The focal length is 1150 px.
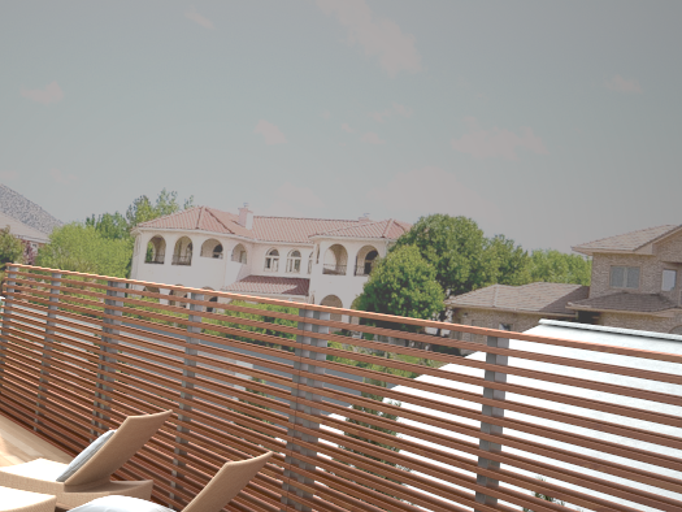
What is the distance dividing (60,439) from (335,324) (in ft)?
16.9

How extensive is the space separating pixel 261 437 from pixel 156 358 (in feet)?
6.00

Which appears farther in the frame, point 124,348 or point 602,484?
point 124,348

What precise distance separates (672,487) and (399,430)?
75.2 inches

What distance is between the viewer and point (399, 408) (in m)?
6.72

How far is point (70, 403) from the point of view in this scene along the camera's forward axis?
448 inches

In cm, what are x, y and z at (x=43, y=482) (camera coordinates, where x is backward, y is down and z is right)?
(-823, 162, -213)

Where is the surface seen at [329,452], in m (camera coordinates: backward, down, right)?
(-7.15, 1.19, -0.08)

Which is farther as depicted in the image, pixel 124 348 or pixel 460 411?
pixel 124 348

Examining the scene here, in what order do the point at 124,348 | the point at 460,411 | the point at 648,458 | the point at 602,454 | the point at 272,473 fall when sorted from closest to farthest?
the point at 648,458 < the point at 460,411 < the point at 272,473 < the point at 124,348 < the point at 602,454

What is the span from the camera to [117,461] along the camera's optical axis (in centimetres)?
855

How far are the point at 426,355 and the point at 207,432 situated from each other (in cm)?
274

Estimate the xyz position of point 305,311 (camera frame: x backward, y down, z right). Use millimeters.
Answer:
(-7633, 358, -237)

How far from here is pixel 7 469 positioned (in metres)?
8.45

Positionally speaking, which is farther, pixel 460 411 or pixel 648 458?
pixel 460 411

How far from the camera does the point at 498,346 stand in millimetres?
5992

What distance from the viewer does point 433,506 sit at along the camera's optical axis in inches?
246

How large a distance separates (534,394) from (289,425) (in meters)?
2.34

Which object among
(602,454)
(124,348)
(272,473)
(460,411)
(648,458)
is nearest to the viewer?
(648,458)

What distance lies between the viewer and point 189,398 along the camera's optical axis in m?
9.10

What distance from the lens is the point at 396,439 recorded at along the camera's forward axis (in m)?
6.69

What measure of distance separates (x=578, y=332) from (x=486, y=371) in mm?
12081

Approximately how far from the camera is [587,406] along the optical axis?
5.37 metres
